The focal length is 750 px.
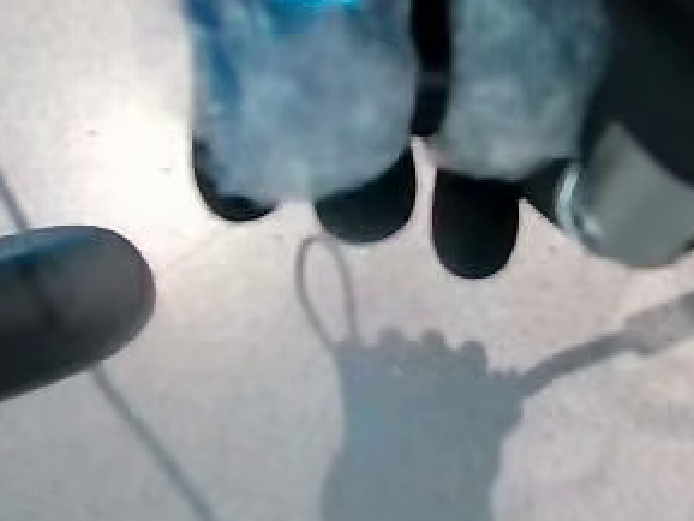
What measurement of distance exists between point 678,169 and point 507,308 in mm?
302

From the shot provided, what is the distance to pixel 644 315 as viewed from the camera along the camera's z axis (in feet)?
1.277

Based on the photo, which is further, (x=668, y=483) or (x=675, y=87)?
(x=668, y=483)

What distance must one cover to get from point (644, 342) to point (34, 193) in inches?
12.38

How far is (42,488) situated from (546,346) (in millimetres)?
244

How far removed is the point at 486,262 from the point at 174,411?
0.820 feet

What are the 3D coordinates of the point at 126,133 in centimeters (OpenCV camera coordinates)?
(-10.7, -6.3, 38.9)

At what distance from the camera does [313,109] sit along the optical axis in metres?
0.090

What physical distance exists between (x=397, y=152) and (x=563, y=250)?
313 millimetres

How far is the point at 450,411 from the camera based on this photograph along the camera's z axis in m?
0.371

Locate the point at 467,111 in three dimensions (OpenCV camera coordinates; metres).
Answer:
(0.015, -0.019, 0.094)

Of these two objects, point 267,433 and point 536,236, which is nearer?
point 267,433

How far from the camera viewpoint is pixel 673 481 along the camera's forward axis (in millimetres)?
375

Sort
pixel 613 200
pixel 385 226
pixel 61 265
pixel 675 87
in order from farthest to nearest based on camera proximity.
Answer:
pixel 61 265
pixel 385 226
pixel 613 200
pixel 675 87

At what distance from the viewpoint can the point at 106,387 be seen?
36.3 cm

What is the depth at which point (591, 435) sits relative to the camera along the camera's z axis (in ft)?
1.231

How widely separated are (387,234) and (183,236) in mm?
257

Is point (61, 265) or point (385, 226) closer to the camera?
point (385, 226)

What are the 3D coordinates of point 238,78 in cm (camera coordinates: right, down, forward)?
(-1.2, -2.1, 8.9)

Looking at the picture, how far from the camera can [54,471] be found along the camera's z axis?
354mm

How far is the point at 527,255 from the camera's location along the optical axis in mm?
389

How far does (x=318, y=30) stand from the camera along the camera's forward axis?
0.085m

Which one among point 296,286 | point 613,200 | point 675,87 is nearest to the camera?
point 675,87
